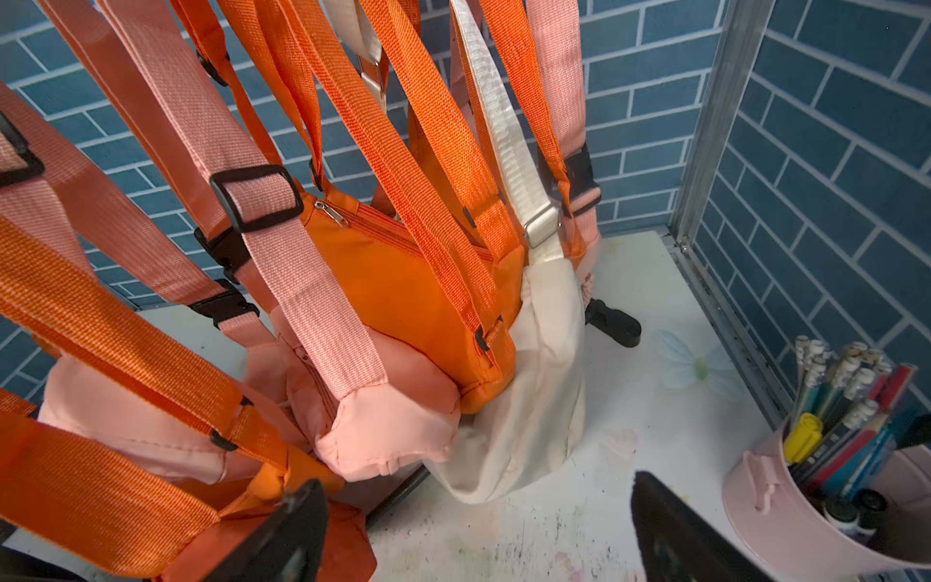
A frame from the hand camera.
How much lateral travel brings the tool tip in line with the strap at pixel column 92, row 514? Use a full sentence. To line the gripper up with the strap at pixel column 92, row 514, it needs to move 0.182m left.
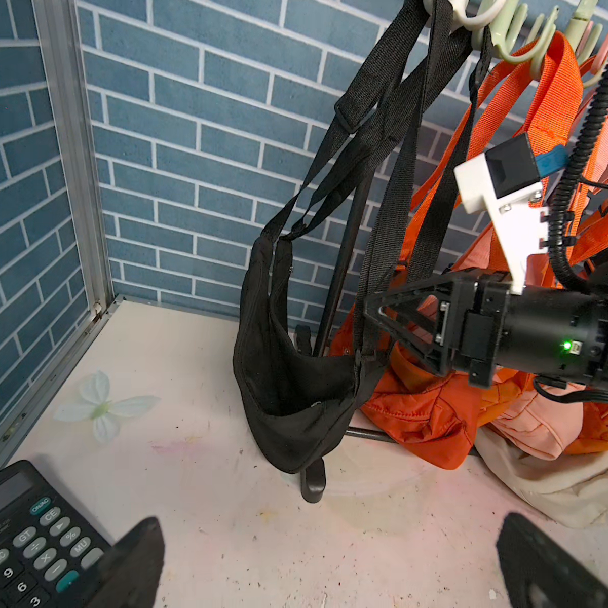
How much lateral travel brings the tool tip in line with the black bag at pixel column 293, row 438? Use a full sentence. To line the gripper up with the black bag at pixel column 293, row 438, it needs to move 0.041m left.
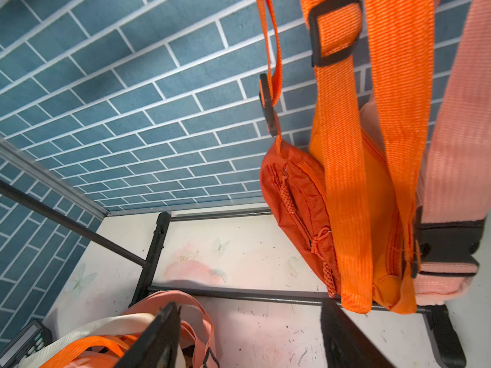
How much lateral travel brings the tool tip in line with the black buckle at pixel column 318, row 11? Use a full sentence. To line the gripper up with the black buckle at pixel column 318, row 11, it needs to move 0.041m right.
